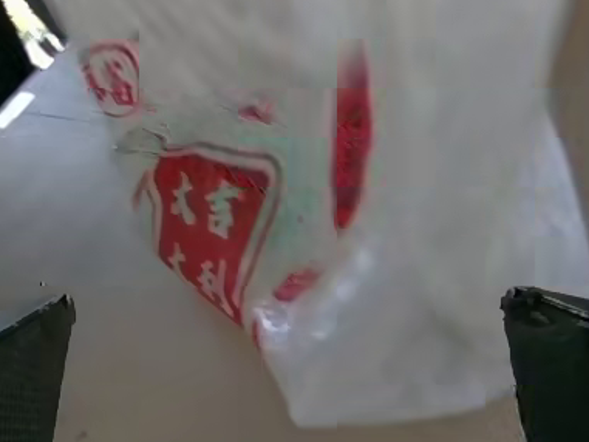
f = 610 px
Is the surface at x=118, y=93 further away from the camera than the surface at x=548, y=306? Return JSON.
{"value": true}
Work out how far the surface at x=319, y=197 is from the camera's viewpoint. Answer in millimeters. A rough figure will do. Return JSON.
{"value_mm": 223}
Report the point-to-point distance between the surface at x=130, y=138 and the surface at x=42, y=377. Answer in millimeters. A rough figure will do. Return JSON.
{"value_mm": 226}
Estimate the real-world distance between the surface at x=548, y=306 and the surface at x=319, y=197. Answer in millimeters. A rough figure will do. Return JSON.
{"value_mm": 136}
